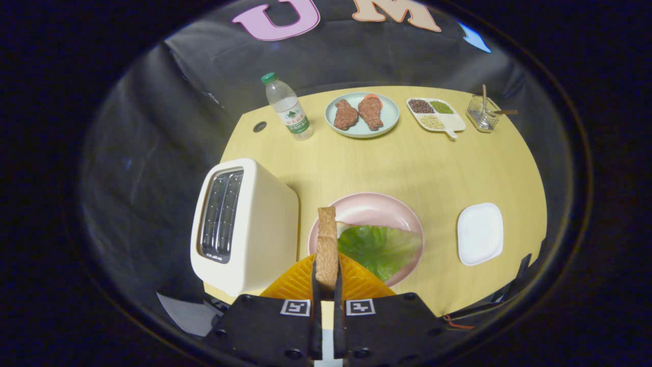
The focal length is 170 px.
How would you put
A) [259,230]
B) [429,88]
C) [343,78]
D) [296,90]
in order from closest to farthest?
1. [259,230]
2. [429,88]
3. [343,78]
4. [296,90]

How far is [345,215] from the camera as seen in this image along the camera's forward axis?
0.328 metres

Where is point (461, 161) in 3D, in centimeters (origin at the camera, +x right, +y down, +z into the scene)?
(33.2, -8.4, 32.0)

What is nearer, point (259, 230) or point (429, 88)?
point (259, 230)

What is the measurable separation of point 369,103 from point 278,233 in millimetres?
460

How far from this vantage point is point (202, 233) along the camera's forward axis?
0.196 meters

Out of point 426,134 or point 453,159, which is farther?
point 426,134

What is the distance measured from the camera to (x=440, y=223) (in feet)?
0.929

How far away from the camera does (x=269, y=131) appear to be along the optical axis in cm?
51.3

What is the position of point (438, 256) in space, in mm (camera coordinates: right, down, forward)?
(213, 150, 253)

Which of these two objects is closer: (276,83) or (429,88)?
(276,83)

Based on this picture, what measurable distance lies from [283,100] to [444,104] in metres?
0.494

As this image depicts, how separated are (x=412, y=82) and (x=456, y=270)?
0.795 meters

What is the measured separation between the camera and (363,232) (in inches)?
11.32

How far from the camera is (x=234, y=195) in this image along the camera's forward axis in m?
0.212

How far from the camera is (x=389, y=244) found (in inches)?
10.63

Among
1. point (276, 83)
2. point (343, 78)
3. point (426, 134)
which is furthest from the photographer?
point (343, 78)

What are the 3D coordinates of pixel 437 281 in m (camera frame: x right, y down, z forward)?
(0.210, 0.204, 0.228)

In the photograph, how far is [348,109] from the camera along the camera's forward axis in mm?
443

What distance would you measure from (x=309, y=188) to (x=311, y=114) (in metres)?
0.303

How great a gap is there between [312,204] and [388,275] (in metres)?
0.232

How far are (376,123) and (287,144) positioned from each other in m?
0.262

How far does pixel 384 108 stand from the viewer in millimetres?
429
